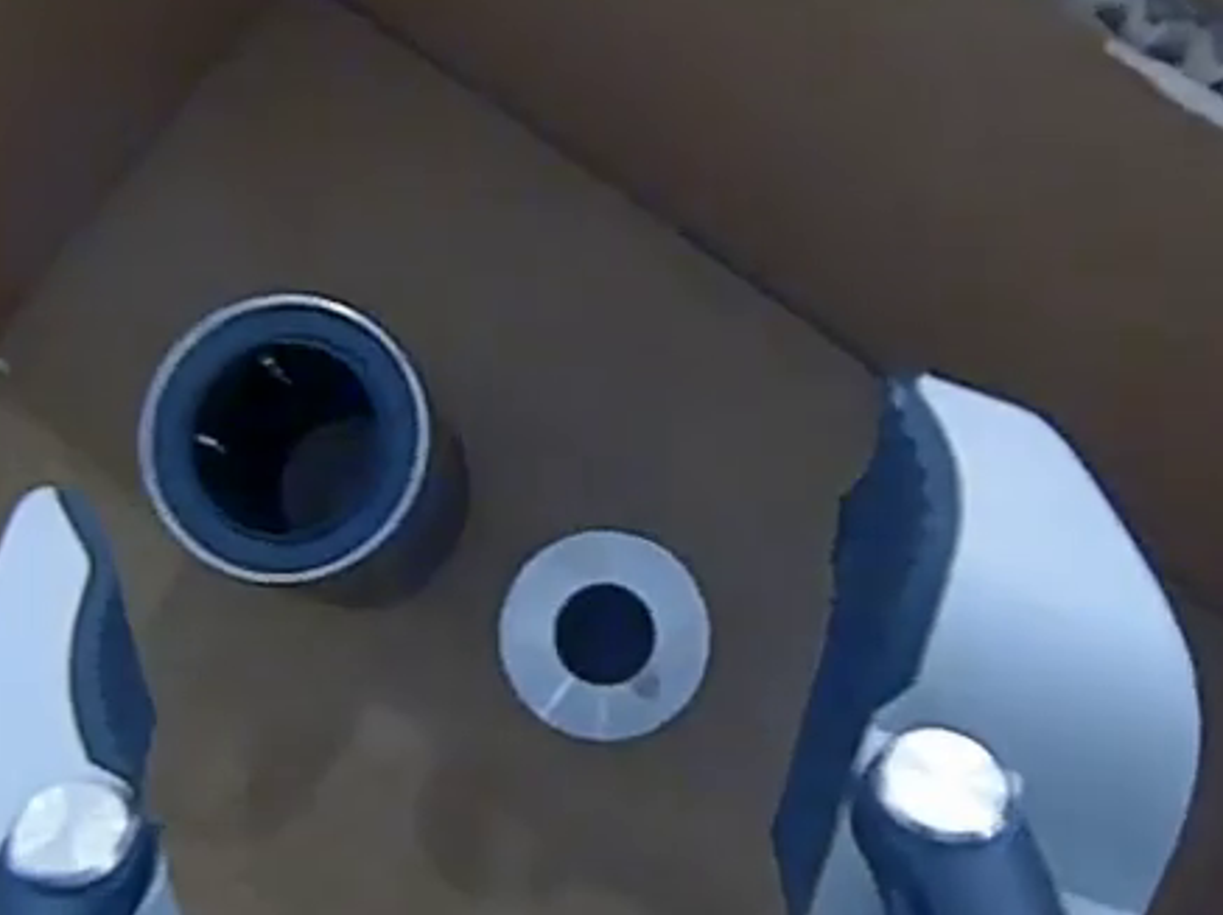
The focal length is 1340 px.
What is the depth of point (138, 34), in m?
0.28
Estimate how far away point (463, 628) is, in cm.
29.1
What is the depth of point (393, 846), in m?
0.28
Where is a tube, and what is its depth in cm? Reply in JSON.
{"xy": [289, 449], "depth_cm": 26.9}
